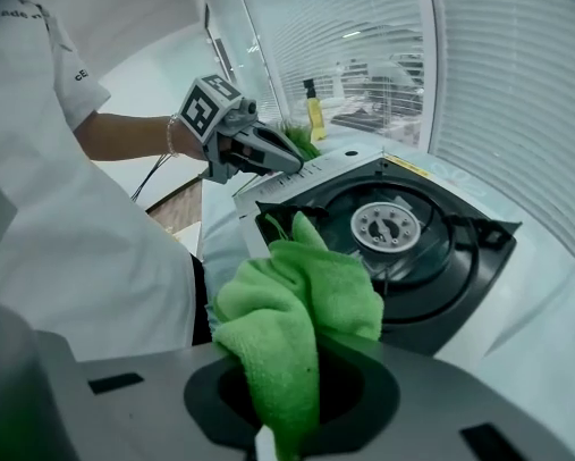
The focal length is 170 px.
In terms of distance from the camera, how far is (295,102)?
96.1cm

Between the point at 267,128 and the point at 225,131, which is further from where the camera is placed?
the point at 267,128

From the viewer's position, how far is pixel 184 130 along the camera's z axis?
0.22 metres

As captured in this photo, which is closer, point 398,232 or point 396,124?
point 398,232

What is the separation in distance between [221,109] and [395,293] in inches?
10.47

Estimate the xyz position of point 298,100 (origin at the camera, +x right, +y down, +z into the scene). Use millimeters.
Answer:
(61, -787, 910)

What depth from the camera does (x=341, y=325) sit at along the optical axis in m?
0.09

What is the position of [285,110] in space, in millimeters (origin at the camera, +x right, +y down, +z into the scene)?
(-24, -885, 1139)

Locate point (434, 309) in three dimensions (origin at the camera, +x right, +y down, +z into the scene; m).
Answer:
(0.106, 0.056, 0.092)

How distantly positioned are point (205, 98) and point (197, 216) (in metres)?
2.55

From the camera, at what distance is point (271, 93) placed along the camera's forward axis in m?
1.10

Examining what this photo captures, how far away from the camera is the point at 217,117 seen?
192mm

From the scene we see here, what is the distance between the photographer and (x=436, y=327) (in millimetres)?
86

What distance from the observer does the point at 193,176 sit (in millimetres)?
3370

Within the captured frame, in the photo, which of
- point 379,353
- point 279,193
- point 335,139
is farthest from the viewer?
point 335,139

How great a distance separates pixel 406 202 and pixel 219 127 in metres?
0.25

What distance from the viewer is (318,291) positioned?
99 millimetres

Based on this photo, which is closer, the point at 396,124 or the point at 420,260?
the point at 420,260

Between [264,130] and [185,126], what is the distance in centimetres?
12.3

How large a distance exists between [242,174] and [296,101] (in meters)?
0.75

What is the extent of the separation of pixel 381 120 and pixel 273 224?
547 mm

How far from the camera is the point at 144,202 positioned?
3.29 metres

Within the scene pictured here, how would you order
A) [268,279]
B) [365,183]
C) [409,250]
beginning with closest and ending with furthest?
[268,279] → [409,250] → [365,183]
